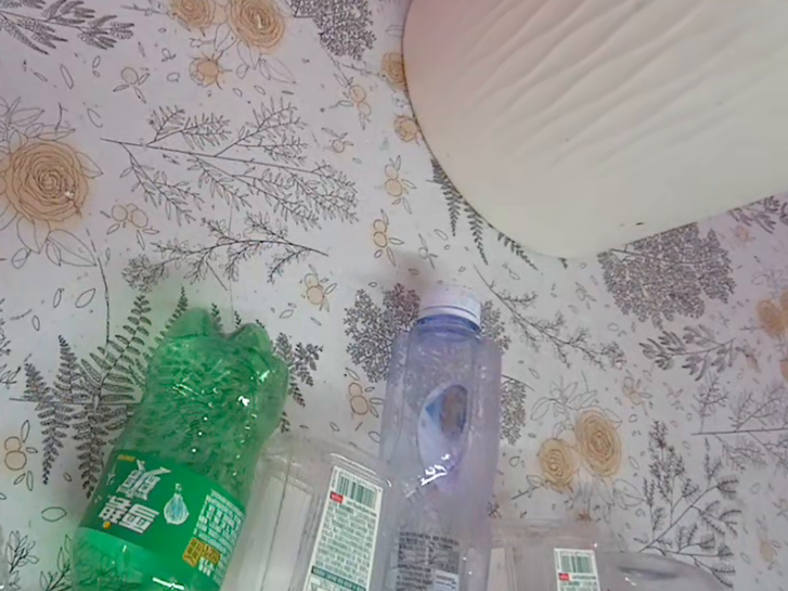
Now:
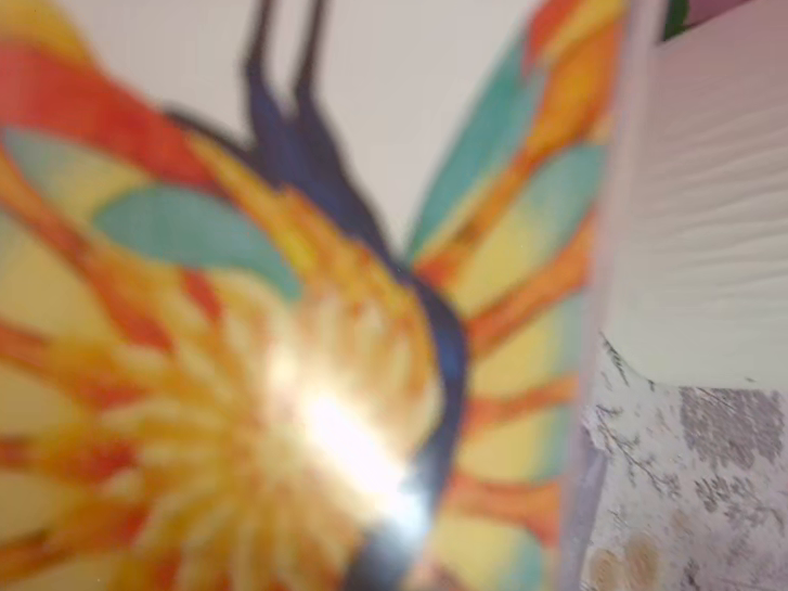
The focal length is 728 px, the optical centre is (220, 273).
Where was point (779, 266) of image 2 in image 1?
[608, 100]
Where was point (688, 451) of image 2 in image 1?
[624, 316]
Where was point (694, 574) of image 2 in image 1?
[663, 436]
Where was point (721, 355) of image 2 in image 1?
[601, 208]
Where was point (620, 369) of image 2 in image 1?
[523, 255]
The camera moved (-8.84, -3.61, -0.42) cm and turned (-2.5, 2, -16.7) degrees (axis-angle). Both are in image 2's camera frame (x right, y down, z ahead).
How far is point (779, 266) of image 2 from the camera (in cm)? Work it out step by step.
Match in image 1: (608, 100)
Lens distortion: small, but non-square pixels can throw off triangulation
Depth ≈ 37.6 cm
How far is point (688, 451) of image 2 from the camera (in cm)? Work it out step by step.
Match in image 1: (624, 316)
Lens distortion: small, but non-square pixels can throw off triangulation
Depth ≈ 51.9 cm
